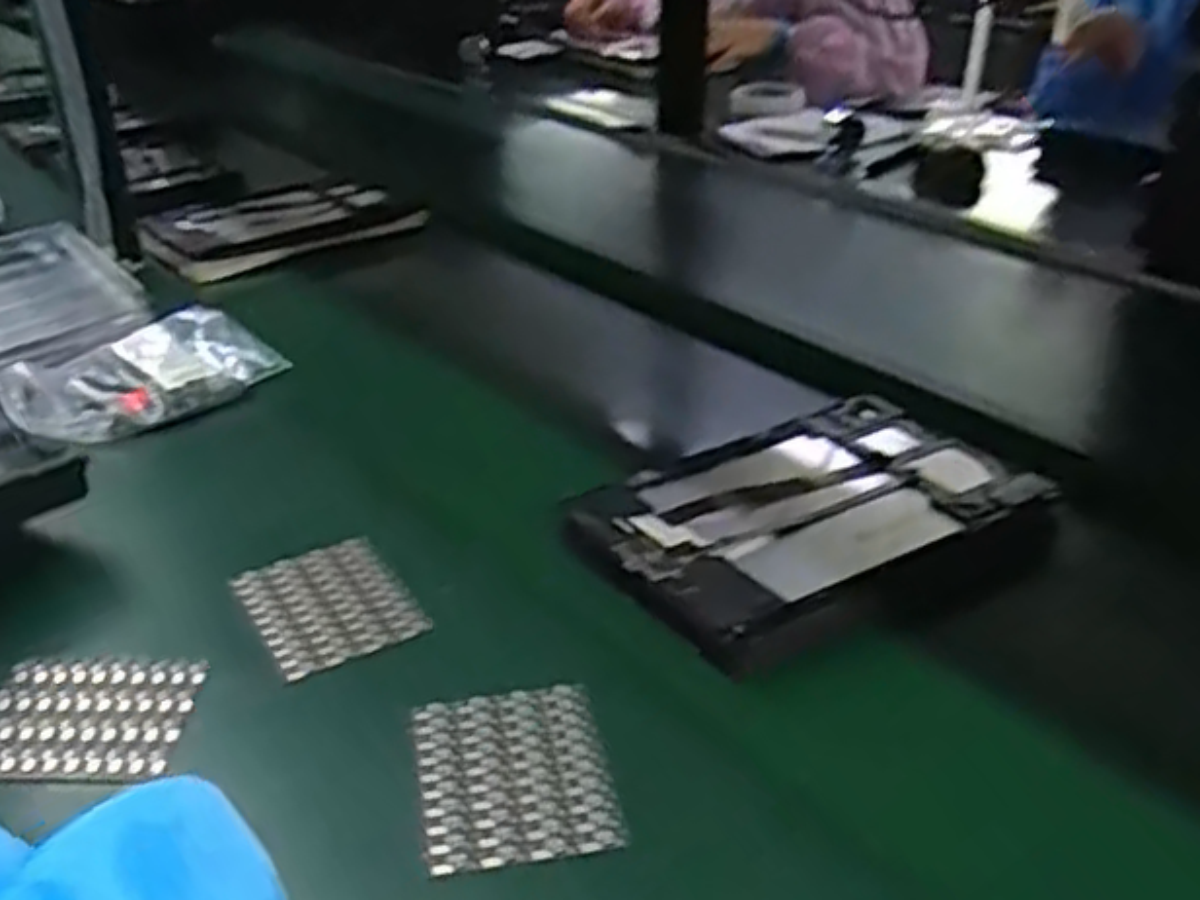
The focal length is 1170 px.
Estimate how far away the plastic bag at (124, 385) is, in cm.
86.6
